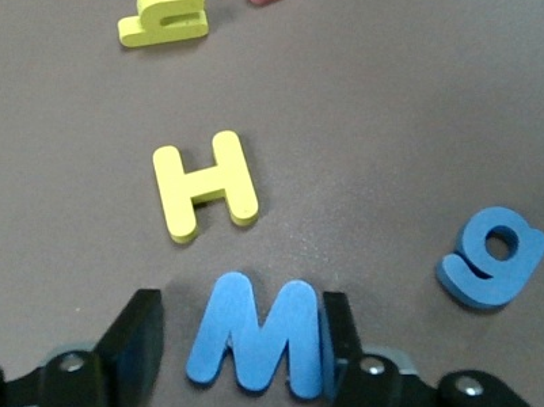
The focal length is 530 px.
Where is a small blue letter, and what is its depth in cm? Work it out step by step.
Location: (480, 280)
Edge pixels: (462, 302), (521, 217)
Apparent size = √((521 - 462)² + (302 - 217)²) = 103 px
Real size ≈ 3.3 cm
Distance from the camera = focal length · real size / apparent size = 530 · 3.3 / 103 = 17.0 cm
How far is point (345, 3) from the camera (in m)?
0.213
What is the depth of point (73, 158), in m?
0.181
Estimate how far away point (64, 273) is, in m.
0.164
